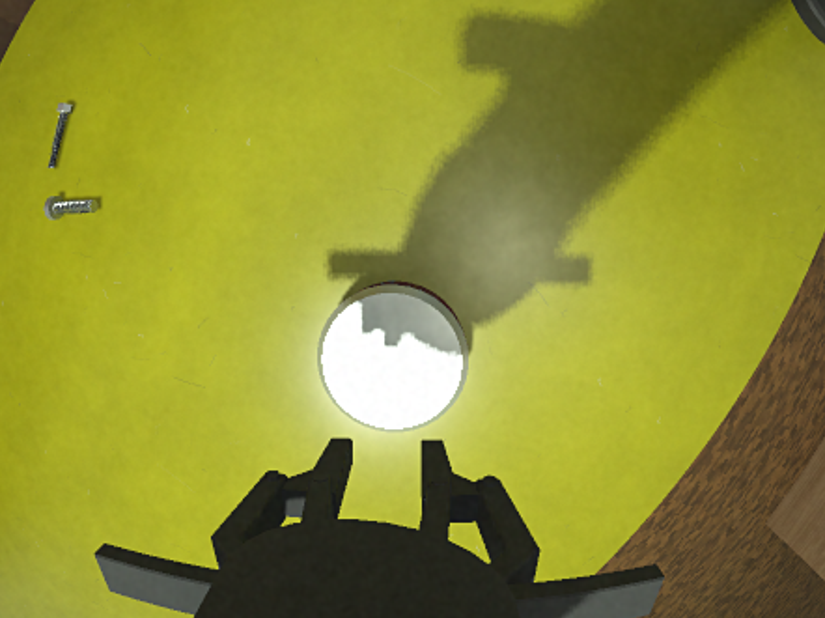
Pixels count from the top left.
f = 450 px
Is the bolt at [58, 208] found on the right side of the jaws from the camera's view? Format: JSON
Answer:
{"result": false}
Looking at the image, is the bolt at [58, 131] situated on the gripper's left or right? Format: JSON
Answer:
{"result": "left"}
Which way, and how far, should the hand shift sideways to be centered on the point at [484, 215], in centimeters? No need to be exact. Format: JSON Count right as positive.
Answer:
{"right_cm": 5}
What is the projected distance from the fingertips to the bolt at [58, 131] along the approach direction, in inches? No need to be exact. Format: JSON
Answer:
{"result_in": 5}
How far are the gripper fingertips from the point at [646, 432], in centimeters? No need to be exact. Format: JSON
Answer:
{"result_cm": 21}
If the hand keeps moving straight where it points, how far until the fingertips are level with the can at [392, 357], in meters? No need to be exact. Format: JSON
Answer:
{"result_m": 0.08}
